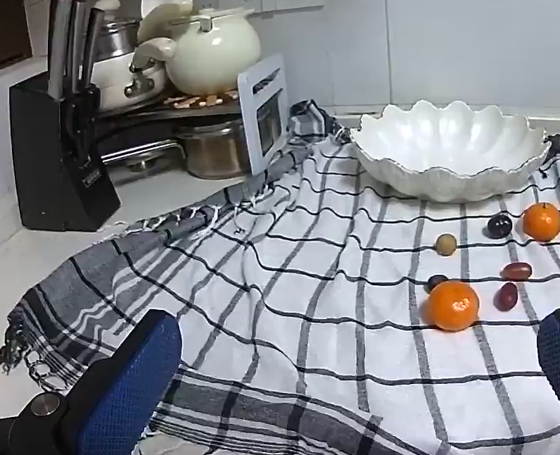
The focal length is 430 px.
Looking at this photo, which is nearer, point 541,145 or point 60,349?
point 60,349

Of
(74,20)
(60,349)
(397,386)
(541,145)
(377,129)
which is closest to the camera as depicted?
(397,386)

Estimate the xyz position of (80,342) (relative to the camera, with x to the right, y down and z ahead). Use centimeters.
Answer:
(-20.7, 11.9, 40.1)

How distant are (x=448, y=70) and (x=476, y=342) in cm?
50.2

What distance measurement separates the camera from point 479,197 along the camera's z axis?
0.484 meters

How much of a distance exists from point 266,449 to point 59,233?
49.2cm

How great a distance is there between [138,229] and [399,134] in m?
0.419

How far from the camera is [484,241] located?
43.8 centimetres

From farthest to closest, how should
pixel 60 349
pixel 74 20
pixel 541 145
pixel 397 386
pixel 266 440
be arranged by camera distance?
1. pixel 541 145
2. pixel 74 20
3. pixel 60 349
4. pixel 397 386
5. pixel 266 440

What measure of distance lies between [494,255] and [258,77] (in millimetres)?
406

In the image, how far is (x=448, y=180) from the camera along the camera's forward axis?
1.502ft

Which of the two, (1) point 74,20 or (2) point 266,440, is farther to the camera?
(1) point 74,20

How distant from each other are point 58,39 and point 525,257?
0.602m

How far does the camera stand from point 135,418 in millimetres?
91

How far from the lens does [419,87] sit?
26.92 inches

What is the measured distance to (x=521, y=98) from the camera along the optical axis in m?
0.631

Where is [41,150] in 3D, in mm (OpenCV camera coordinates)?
(-343, -98, 540)

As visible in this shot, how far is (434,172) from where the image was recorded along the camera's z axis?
1.489 feet

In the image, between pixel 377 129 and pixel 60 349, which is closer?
pixel 60 349

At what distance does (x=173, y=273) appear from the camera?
1.586ft

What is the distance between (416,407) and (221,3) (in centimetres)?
70.8

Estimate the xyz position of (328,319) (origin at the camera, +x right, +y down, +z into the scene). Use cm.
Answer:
(4.1, 8.2, 38.0)

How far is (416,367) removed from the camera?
317 mm
